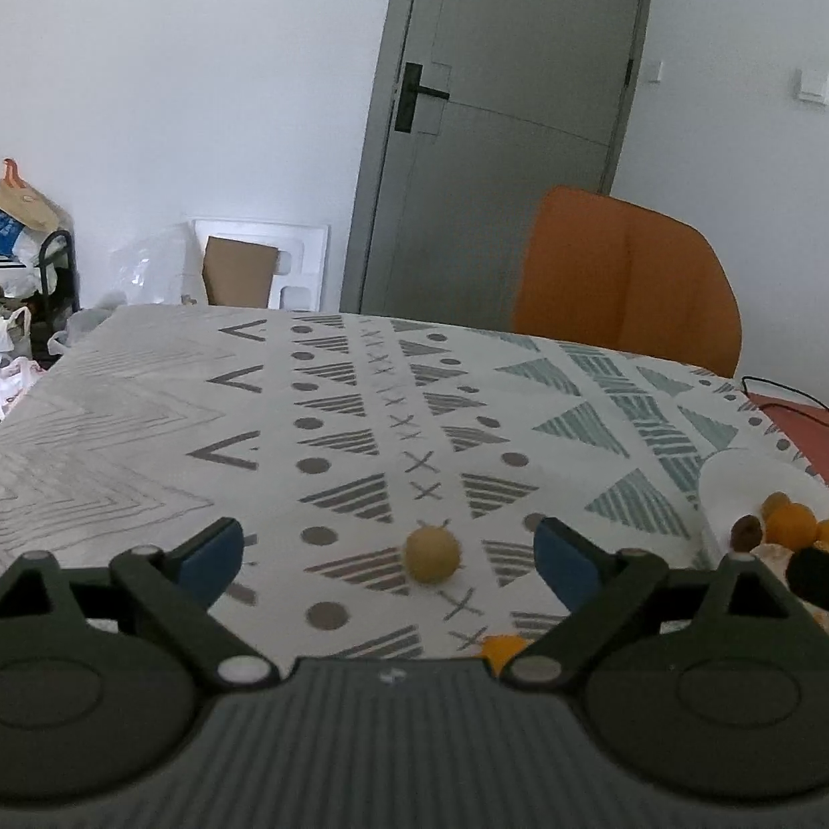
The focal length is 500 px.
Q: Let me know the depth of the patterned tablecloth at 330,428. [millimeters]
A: It's roughly 323 millimeters from the lens.
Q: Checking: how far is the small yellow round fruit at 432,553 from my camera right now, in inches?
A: Depth: 9.1 inches.
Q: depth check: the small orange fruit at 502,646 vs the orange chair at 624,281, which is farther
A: The more distant is the orange chair.
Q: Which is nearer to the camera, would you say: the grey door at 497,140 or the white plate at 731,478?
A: It looks like the white plate is nearer.
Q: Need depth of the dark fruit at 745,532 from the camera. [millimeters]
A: Roughly 266 millimeters.
